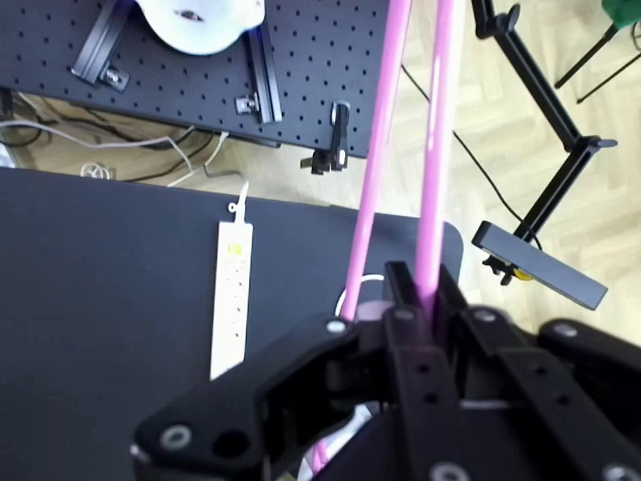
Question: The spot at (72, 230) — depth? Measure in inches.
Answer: roughly 29.0 in

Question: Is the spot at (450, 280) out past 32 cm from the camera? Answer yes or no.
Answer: no

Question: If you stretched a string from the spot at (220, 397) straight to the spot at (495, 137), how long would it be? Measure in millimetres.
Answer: roughly 1808 mm

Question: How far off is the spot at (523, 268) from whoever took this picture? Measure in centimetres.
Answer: roughly 61.4 cm

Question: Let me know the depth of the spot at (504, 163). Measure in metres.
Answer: roughly 1.763 m

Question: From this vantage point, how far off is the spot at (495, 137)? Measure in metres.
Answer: roughly 1.737 m

